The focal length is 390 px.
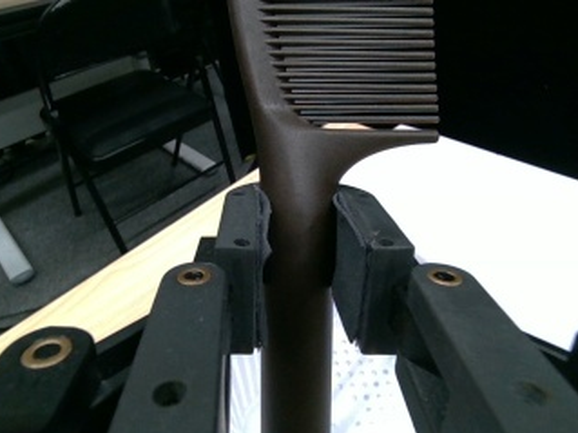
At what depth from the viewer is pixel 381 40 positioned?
0.102 m

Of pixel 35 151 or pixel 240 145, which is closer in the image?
pixel 240 145

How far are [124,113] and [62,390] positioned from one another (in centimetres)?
114.2

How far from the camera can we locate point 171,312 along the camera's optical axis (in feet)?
0.206

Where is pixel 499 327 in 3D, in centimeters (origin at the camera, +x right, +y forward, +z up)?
(3.2, 6.2, -1.7)

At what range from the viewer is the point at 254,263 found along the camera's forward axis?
7.7 cm

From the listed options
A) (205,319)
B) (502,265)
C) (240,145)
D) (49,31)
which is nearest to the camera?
(205,319)

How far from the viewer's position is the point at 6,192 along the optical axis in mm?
1541

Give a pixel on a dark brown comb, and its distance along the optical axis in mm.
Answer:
(298, 182), 99 mm

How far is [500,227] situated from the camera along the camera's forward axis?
0.379 m

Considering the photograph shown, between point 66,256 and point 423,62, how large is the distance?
1.407 metres

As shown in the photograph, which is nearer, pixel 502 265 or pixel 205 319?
pixel 205 319

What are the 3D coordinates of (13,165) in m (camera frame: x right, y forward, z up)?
(-1.212, 1.662, 0.223)

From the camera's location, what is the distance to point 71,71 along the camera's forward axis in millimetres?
848

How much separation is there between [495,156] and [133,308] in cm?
42.4

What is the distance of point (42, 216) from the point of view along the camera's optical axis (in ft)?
4.656

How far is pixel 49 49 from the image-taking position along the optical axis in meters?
0.783

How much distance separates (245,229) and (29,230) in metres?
1.581
